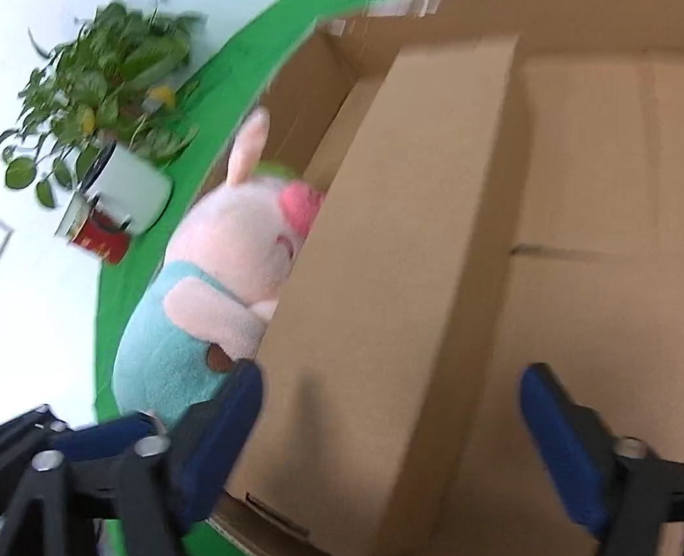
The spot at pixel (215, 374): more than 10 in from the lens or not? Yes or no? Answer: no
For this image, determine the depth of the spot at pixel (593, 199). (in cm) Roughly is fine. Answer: 17 cm
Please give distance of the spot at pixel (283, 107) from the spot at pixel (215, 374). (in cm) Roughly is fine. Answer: 22 cm
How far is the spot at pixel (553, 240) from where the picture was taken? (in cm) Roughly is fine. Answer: 18 cm
